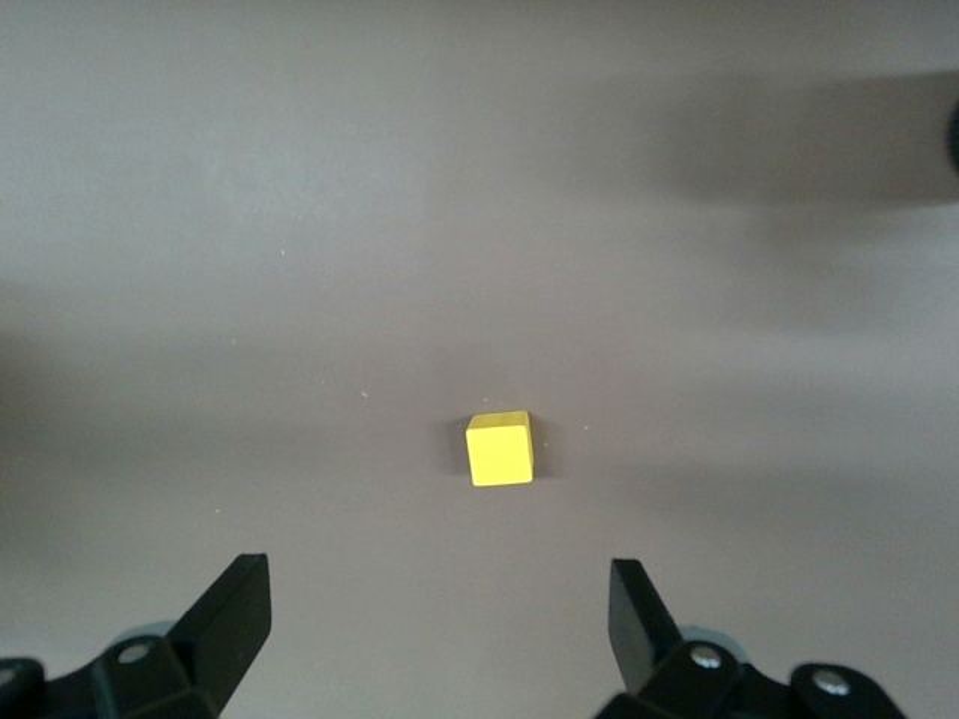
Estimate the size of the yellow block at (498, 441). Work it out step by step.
Actual span ≈ 6.2 cm
Edges: (496, 412), (502, 485)
Span in the image = √((502 - 496)² + (485 - 412)²) = 73 px
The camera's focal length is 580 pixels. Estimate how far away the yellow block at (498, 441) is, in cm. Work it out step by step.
Depth = focal length · actual span / span in the image = 580 · 6.2 / 73 = 49.3 cm
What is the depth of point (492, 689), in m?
0.57
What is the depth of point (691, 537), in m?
0.52
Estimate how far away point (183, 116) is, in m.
0.50
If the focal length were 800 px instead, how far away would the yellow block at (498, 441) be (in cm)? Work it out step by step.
Depth = focal length · actual span / span in the image = 800 · 6.2 / 73 = 67.9 cm
